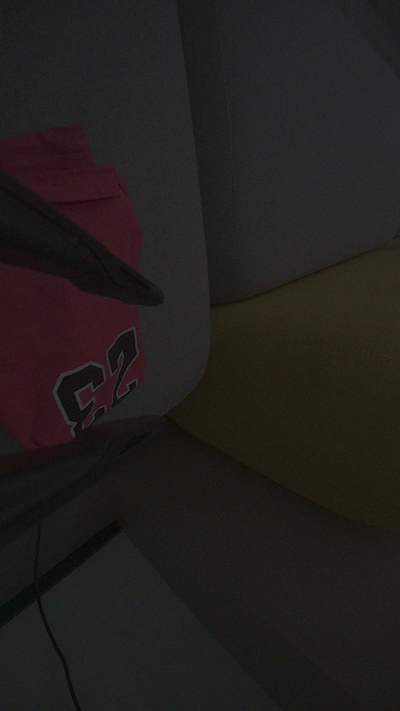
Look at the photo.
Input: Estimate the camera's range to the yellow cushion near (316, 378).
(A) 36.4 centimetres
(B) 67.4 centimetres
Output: (A) 36.4 centimetres
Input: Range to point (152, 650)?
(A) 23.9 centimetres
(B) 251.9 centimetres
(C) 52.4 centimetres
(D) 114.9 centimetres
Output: (C) 52.4 centimetres
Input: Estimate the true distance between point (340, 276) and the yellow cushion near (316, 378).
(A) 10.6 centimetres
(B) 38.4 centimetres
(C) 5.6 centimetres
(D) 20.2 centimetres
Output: (B) 38.4 centimetres
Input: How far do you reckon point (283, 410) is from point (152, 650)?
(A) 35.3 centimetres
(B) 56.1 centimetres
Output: (B) 56.1 centimetres
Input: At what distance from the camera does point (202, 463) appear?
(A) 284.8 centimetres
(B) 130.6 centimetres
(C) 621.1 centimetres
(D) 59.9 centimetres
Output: (D) 59.9 centimetres
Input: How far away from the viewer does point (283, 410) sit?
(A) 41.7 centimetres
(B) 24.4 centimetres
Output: (A) 41.7 centimetres
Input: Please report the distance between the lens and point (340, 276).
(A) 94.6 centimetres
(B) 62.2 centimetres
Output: (B) 62.2 centimetres
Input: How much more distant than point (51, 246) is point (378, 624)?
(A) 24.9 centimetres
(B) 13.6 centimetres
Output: (A) 24.9 centimetres
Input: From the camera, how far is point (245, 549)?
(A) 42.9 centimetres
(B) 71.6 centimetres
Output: (A) 42.9 centimetres
